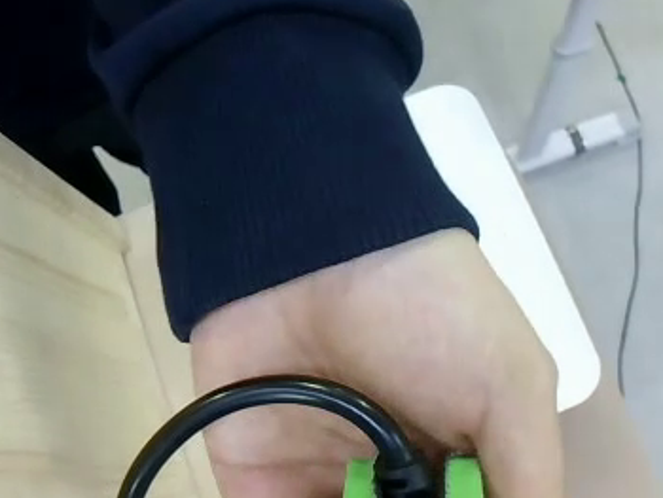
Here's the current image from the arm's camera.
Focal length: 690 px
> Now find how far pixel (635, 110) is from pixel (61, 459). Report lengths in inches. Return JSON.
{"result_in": 58.0}
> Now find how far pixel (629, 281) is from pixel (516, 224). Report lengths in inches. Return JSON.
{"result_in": 42.3}
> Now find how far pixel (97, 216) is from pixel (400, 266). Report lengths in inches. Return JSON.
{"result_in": 10.1}
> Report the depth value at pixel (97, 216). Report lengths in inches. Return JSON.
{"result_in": 14.2}
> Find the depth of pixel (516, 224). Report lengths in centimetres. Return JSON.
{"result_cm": 36.7}
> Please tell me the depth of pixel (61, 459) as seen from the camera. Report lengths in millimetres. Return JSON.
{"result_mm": 226}
